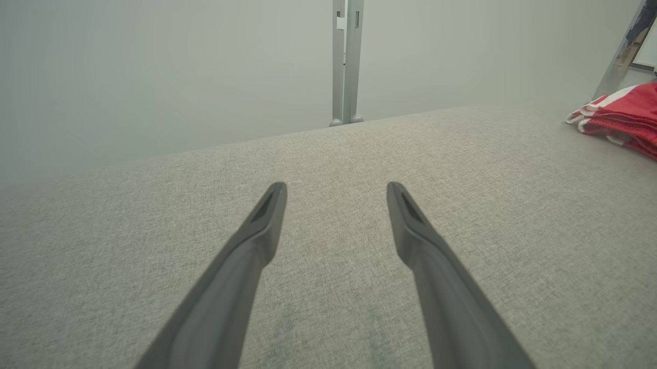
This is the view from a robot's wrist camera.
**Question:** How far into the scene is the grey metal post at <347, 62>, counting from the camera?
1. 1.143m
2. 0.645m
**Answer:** 2

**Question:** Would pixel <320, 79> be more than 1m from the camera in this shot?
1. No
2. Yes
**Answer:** 1

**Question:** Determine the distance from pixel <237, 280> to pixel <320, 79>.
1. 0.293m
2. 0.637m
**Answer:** 2

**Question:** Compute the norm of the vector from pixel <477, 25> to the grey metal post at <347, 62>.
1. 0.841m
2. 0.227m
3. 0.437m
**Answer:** 3

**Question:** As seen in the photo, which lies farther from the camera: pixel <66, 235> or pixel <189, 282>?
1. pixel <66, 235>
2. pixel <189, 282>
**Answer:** 1

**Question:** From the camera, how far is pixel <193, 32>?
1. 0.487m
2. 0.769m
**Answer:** 1

